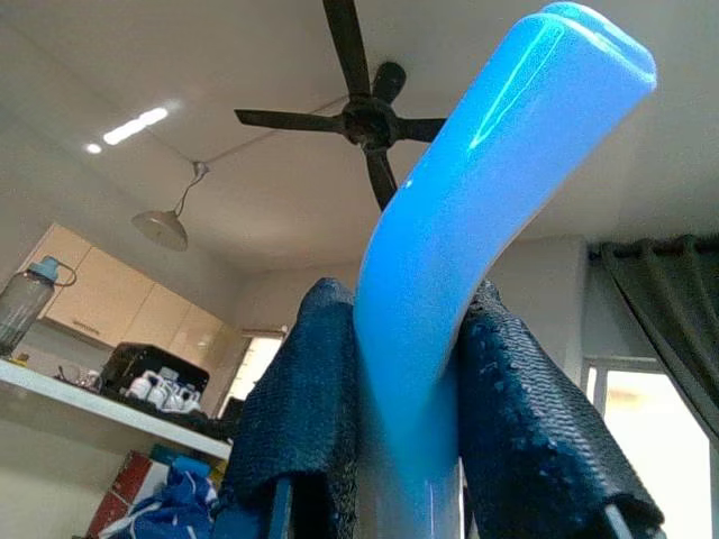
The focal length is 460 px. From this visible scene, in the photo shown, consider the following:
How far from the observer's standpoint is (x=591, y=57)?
0.070 meters

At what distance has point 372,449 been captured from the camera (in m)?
0.077

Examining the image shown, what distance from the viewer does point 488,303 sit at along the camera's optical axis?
8.2 centimetres

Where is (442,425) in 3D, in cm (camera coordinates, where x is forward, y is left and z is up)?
(7.6, -1.3, -2.7)

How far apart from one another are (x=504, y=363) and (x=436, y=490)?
28mm

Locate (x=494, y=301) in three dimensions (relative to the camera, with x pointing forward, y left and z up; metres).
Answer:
(0.086, -0.025, -0.007)

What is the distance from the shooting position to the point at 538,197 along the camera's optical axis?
0.254 ft

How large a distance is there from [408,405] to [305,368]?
0.069ft

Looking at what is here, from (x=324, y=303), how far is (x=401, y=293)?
1.4 centimetres

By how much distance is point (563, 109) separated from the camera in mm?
72

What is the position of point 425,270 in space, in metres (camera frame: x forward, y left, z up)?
(0.072, -0.010, -0.001)

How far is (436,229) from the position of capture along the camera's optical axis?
0.071 m

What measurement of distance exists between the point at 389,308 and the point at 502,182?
0.089ft

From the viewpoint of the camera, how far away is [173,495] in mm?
1051

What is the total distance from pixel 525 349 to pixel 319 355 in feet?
0.104

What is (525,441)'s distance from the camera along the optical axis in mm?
56

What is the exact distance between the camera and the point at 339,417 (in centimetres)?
5.9
